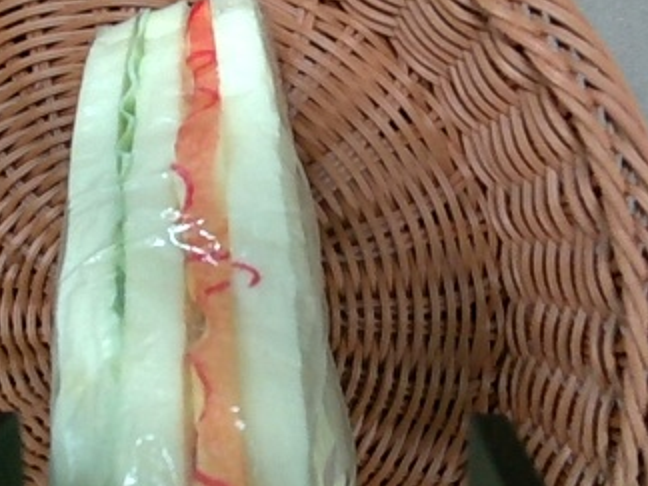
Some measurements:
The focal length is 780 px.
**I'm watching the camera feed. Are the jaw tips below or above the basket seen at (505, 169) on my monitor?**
In the picture, the jaw tips are below the basket seen at (505, 169).

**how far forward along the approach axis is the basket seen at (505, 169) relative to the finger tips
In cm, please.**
6.1 cm more.

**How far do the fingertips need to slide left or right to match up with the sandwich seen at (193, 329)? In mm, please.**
My estimate is 10 mm left.

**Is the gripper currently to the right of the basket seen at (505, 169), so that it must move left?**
No

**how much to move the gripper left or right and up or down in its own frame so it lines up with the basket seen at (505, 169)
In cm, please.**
Move 6.7 cm right and 4.5 cm up.

